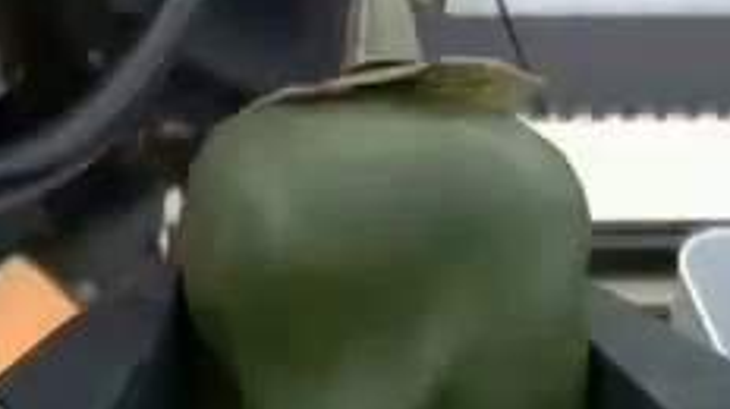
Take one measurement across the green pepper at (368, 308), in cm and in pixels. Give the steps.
True size ≈ 3.4 cm
Endpoints: (190, 308), (583, 308)
Size in the image = 583 - 190 = 393 px
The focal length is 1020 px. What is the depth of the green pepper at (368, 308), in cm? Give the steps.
Distance = focal length * true size / size in the image = 1020 * 3.4 / 393 = 8.8 cm
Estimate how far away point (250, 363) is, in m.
0.087
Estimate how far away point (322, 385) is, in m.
0.085
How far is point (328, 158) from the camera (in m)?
0.088
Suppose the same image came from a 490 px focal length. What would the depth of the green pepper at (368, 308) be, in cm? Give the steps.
Distance = focal length * true size / size in the image = 490 * 3.4 / 393 = 4.2 cm
